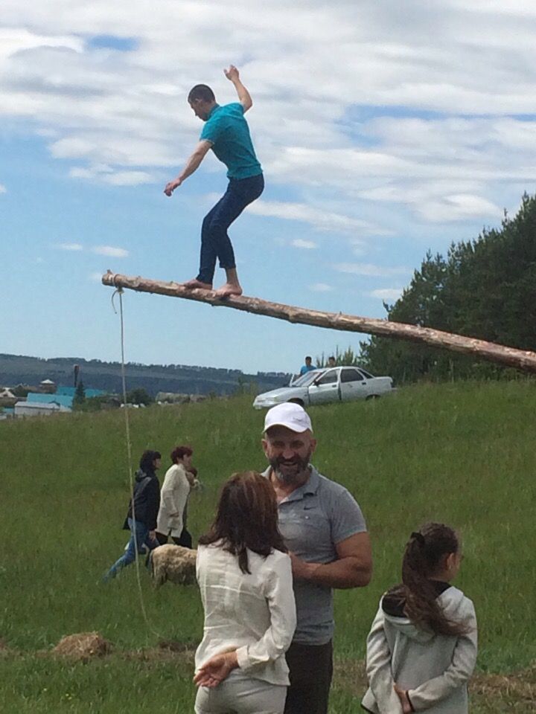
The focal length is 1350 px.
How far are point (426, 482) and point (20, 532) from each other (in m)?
7.47

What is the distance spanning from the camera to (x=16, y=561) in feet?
59.1

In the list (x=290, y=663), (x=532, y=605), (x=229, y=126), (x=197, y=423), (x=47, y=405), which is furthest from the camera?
(x=47, y=405)

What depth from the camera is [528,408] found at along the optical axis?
101ft

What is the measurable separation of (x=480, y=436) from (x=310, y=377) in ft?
35.5

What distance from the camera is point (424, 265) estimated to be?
7919 cm

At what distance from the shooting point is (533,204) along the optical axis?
56.7 m

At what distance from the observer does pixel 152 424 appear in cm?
3359

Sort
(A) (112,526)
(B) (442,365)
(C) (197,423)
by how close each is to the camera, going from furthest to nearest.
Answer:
(B) (442,365)
(C) (197,423)
(A) (112,526)

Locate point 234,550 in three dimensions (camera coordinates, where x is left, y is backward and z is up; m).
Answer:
(0.12, -4.85, -0.69)

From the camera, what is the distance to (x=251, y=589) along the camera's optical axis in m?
4.81

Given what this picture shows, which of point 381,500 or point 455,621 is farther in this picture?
point 381,500

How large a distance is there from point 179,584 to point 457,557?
9753 millimetres

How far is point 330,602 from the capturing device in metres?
5.28

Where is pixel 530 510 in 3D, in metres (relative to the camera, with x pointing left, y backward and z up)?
(-4.14, -21.33, -2.42)

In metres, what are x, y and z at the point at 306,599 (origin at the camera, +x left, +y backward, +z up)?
(-0.15, -5.21, -0.94)

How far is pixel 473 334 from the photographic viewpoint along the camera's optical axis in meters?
53.7

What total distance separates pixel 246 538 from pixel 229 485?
0.20 m

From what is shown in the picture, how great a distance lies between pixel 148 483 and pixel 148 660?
449 cm

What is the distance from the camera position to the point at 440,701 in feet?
17.4

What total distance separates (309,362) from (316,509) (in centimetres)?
3639

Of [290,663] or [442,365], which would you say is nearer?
[290,663]

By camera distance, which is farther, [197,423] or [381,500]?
[197,423]
